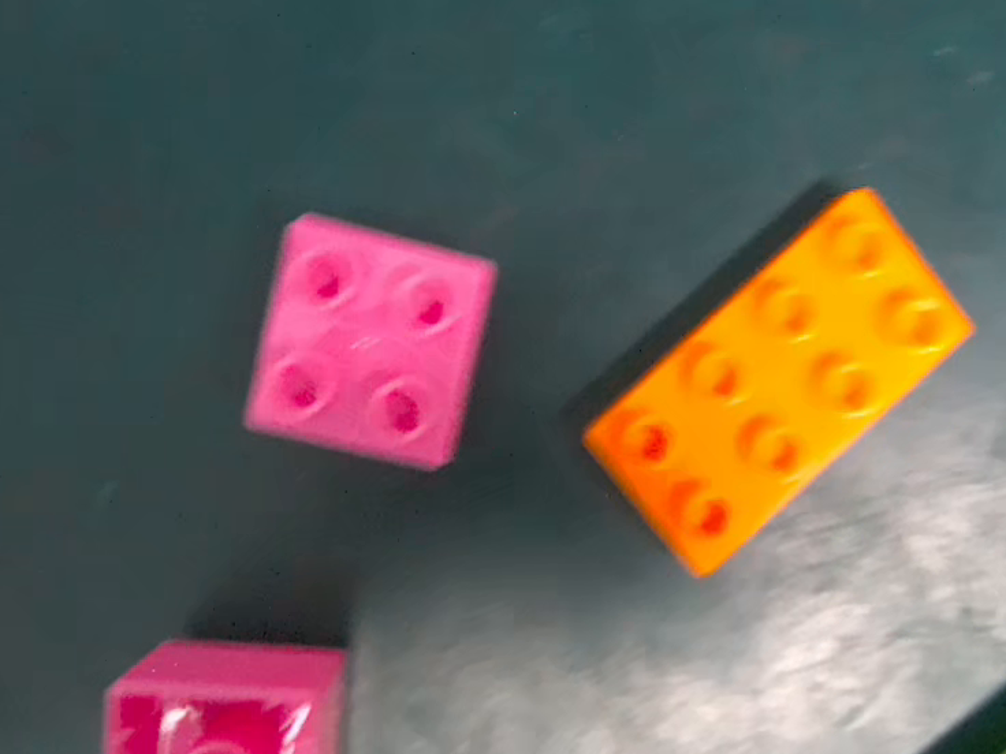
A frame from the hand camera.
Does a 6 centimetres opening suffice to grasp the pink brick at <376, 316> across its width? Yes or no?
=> yes
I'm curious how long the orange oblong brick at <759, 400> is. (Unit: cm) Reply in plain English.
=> The actual length of the orange oblong brick at <759, 400> is close to 6.3 centimetres.
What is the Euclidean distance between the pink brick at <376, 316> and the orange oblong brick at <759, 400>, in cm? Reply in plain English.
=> The actual distance between the pink brick at <376, 316> and the orange oblong brick at <759, 400> is close to 6.5 centimetres.
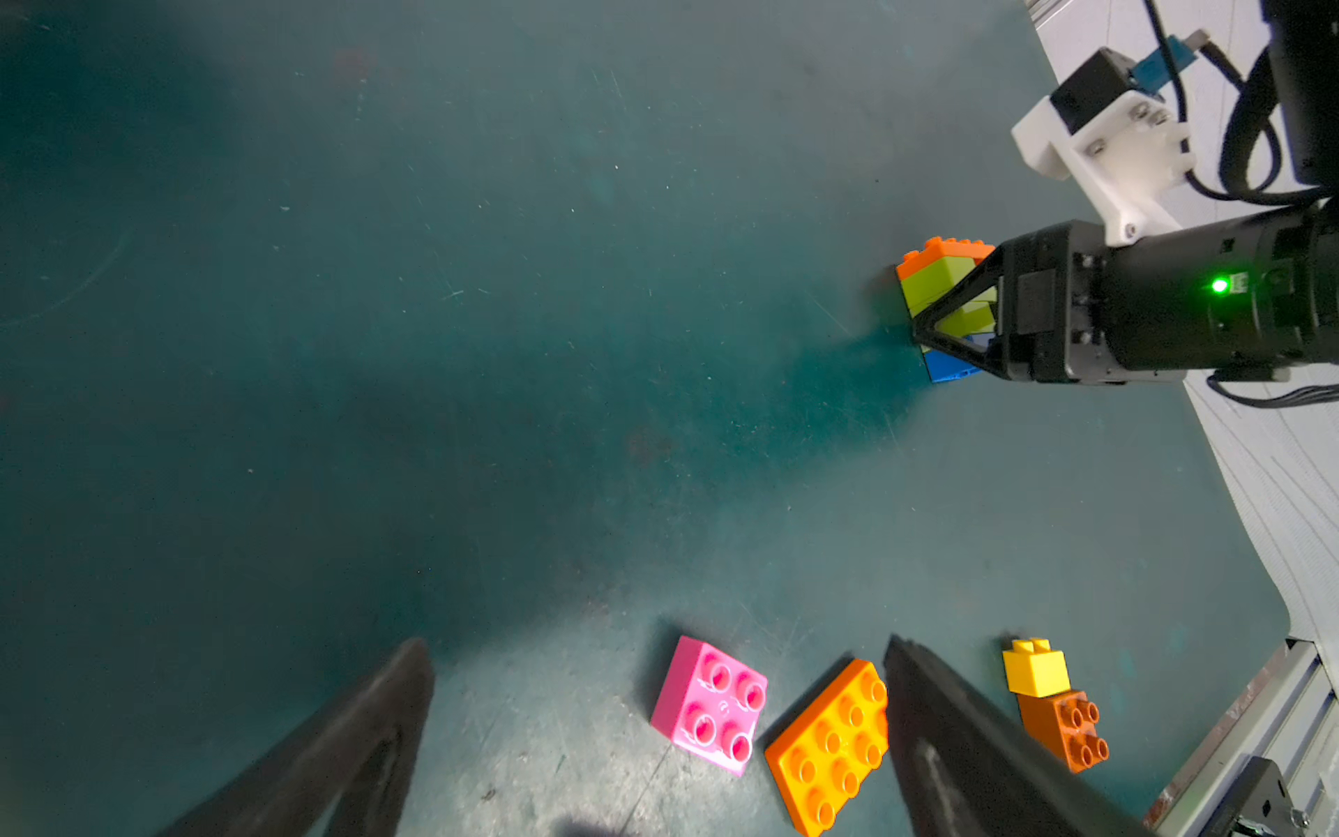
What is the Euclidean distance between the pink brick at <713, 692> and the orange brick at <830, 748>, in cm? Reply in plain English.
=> The actual distance between the pink brick at <713, 692> and the orange brick at <830, 748> is close to 6.5 centimetres.
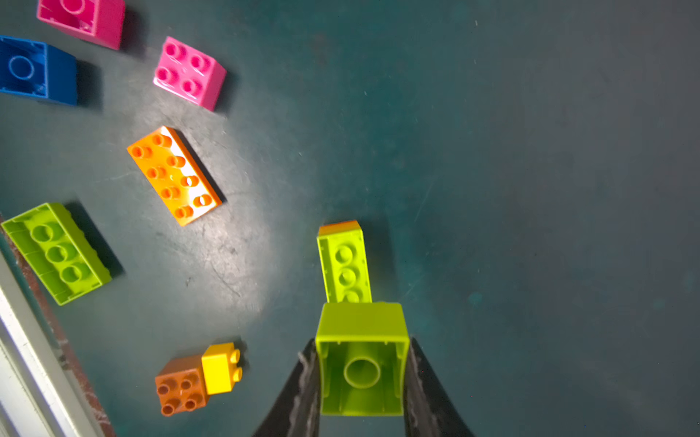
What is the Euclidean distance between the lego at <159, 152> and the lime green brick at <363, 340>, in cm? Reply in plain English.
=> The actual distance between the lego at <159, 152> and the lime green brick at <363, 340> is close to 19.9 centimetres.
